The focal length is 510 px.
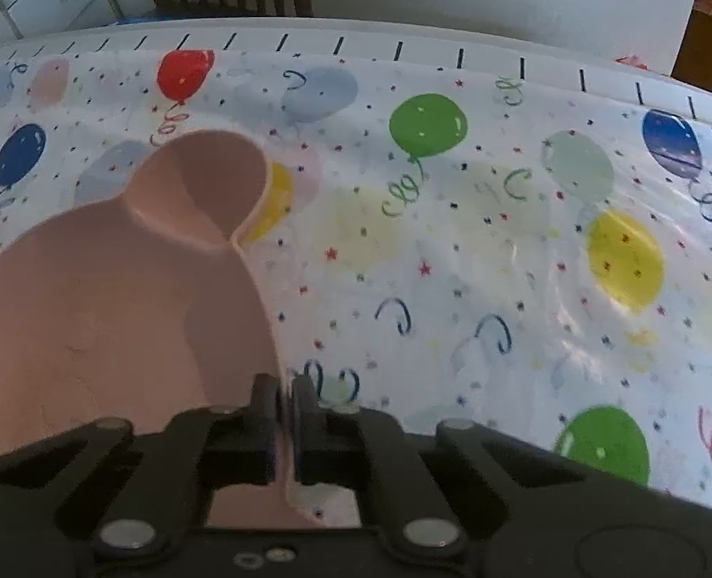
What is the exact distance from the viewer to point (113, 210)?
0.193m

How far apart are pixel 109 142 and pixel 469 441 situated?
274mm

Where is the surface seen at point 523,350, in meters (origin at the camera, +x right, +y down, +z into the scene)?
(0.067, 0.025, 0.197)

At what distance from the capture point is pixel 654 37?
33.34 inches

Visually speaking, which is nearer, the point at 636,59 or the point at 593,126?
the point at 593,126

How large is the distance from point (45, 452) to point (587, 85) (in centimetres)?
31.1

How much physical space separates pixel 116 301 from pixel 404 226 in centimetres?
12.8

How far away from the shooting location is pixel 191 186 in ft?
0.672

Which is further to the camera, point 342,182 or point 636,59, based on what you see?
point 636,59

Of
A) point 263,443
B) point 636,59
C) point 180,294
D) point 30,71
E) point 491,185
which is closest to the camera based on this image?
point 263,443

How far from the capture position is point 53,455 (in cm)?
7.3

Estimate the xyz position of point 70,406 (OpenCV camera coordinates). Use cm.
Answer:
(-11.3, 4.9, 18.1)

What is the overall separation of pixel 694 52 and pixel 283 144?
1914mm

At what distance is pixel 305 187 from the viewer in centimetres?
24.3

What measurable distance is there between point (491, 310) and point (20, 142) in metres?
0.312

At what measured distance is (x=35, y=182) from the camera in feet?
0.868

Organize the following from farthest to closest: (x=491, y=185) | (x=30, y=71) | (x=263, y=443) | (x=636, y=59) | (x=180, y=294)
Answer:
(x=636, y=59) → (x=30, y=71) → (x=491, y=185) → (x=180, y=294) → (x=263, y=443)

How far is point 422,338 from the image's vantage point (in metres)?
0.203

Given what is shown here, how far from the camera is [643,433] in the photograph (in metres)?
0.176

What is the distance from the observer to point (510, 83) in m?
0.267

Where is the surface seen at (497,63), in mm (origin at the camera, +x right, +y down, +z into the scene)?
(88, -132, 278)

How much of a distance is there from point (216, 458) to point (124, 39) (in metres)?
0.353

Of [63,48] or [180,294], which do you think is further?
[63,48]
